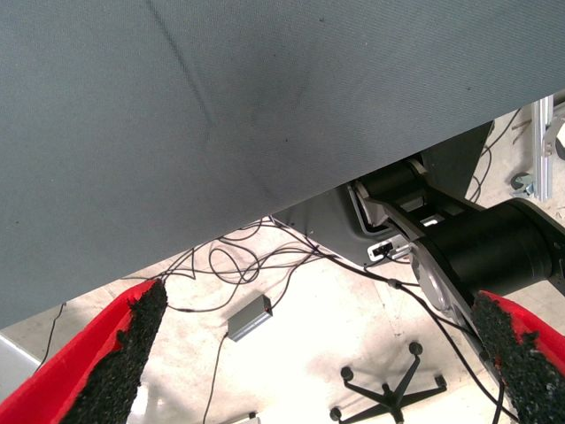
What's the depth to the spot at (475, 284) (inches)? ~18.0 inches
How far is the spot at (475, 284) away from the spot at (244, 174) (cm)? ~40.0 centimeters
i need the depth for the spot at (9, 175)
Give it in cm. ~18.2 centimeters
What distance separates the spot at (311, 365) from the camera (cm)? ~175.8 centimeters
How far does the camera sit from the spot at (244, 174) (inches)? ~7.9 inches
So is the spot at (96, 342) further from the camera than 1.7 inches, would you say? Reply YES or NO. YES
